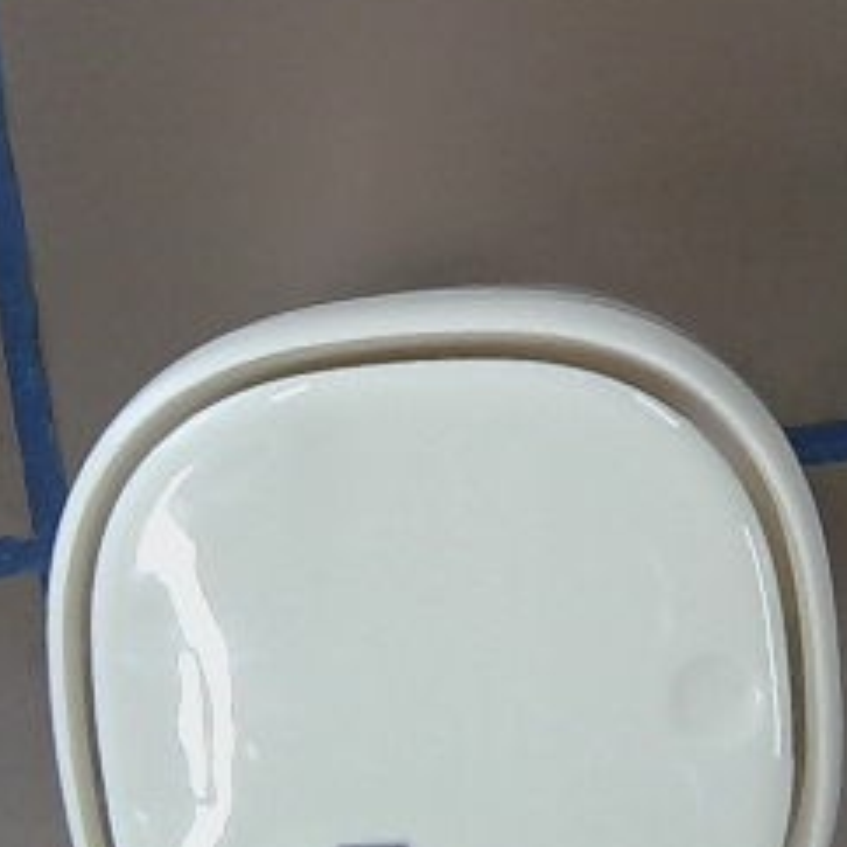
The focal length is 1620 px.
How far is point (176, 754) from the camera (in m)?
0.268
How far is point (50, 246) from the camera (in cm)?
39.4
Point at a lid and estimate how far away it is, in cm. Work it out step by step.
Pixel: (446, 687)
Edge pixels: (50, 709), (839, 660)
Size in pixels = √((839 - 50)² + (709 - 660)²) = 791 px
True size ≈ 13.1 cm
Distance = focal length · true size / size in pixels = 1620 · 13.1 / 791 = 26.8 cm
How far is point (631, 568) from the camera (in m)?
0.264
